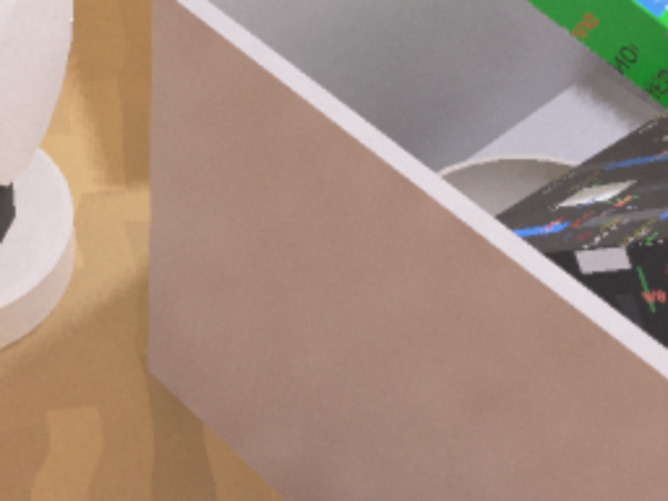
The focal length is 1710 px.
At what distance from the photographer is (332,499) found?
0.669 meters

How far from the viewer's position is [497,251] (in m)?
0.506

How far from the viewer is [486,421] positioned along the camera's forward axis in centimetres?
55.9

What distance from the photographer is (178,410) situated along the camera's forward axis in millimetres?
723

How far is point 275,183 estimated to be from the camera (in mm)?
578

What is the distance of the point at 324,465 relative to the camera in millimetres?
659

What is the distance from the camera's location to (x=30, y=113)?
0.669 metres

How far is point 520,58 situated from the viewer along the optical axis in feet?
2.634

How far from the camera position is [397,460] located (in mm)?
615
